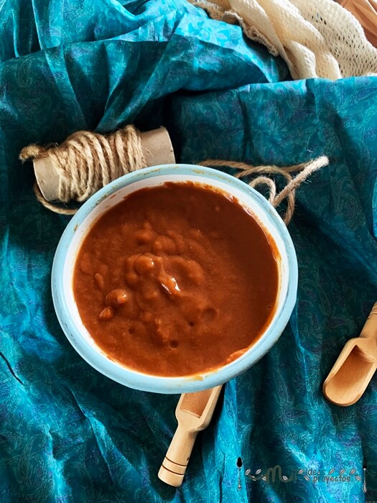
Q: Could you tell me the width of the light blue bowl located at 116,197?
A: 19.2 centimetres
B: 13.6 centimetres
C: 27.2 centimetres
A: B
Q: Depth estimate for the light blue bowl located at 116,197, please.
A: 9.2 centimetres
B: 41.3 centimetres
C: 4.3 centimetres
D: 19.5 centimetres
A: B
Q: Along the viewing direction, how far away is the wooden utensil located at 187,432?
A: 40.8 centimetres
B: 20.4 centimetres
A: A
